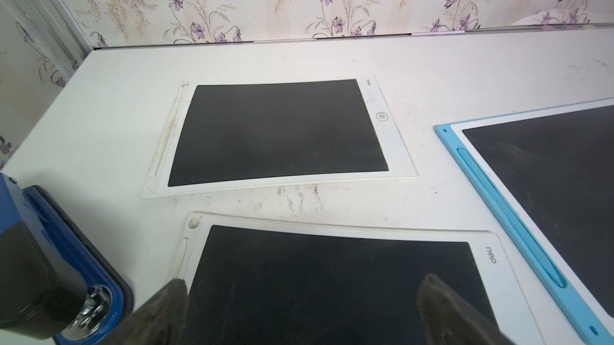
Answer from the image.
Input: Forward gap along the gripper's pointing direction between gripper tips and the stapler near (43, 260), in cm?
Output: Around 2.7 centimetres forward.
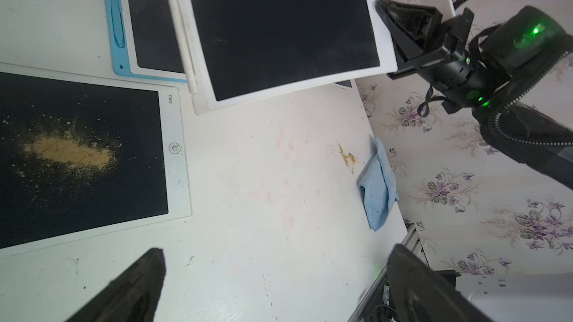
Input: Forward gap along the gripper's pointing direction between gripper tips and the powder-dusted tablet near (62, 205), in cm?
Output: Around 8.5 centimetres forward.
